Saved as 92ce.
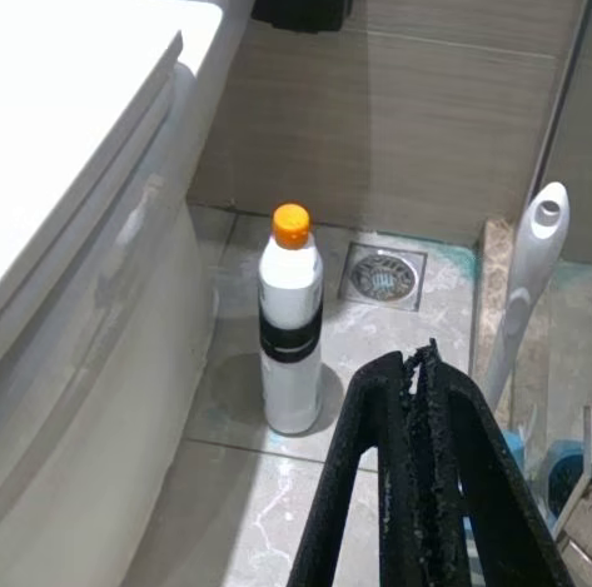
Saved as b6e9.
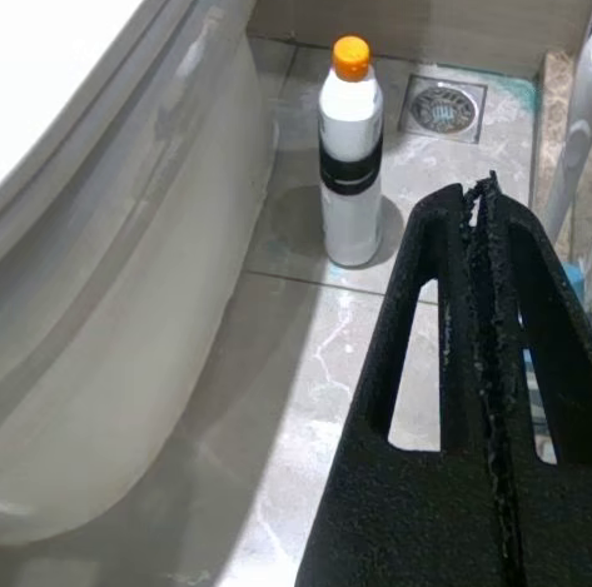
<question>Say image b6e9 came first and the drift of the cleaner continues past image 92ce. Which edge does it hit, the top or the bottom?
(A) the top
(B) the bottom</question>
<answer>(B) the bottom</answer>
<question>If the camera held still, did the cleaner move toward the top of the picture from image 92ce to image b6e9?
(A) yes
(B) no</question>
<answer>(A) yes</answer>
